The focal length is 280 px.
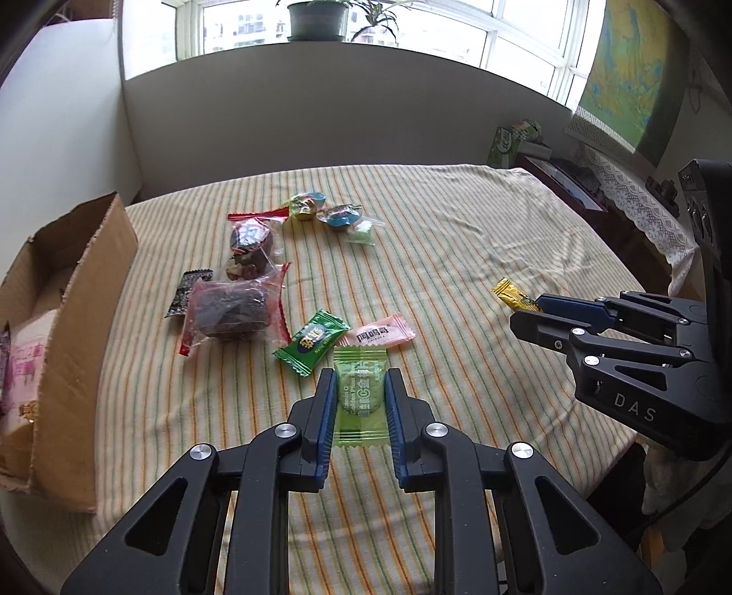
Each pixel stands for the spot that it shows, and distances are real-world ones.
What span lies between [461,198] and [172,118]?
0.696 metres

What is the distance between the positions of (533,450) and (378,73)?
797 mm

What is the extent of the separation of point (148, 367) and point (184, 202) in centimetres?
20.8

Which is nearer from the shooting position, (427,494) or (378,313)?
(427,494)

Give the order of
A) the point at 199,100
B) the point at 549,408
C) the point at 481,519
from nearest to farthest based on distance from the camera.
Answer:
the point at 481,519 → the point at 549,408 → the point at 199,100

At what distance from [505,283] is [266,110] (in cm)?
68.8

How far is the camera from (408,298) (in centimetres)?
20.6

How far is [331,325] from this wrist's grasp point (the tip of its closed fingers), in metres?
0.055

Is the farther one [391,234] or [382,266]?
[391,234]

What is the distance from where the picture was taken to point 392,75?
55.5 cm

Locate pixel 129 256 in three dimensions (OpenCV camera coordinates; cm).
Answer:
(-21.8, -4.4, 19.6)

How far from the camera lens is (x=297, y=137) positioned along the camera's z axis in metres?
0.634

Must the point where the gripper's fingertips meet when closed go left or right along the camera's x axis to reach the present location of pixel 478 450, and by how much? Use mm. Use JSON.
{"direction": "right", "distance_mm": 35}

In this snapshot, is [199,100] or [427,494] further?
[199,100]

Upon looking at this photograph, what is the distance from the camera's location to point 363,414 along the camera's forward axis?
0.110 meters

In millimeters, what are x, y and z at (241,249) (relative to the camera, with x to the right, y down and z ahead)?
(-85, -39, 185)

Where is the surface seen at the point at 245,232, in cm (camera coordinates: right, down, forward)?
(-8.6, -5.4, 19.5)

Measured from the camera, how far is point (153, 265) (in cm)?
20.2

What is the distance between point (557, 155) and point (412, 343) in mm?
1223

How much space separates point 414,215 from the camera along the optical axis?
0.277 meters

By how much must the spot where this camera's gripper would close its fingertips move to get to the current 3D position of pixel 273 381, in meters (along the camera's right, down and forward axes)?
(-0.051, 0.010, 0.023)

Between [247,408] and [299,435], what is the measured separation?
8.2cm

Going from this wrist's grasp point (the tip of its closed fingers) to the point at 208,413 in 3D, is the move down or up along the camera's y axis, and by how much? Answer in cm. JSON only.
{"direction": "down", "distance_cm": 2.8}

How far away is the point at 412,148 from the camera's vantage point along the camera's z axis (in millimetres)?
753

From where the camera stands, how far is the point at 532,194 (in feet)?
1.139

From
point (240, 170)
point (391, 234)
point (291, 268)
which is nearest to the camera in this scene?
point (291, 268)

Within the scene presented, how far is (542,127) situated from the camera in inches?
29.49
